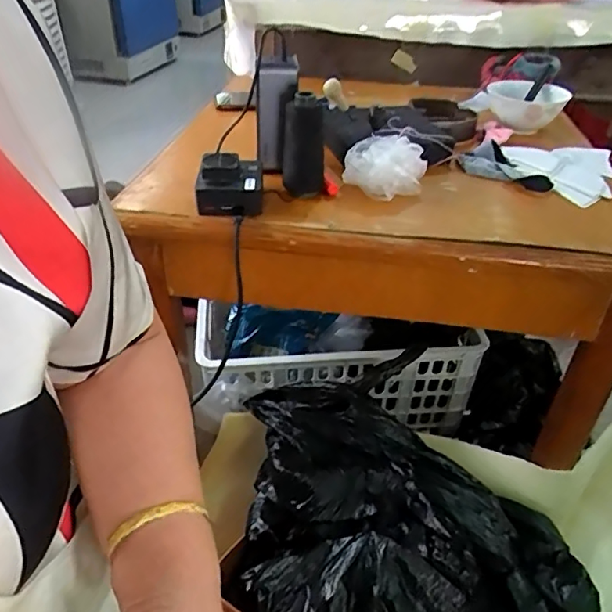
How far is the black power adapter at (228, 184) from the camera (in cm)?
59.1
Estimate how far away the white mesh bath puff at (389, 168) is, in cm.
62.6
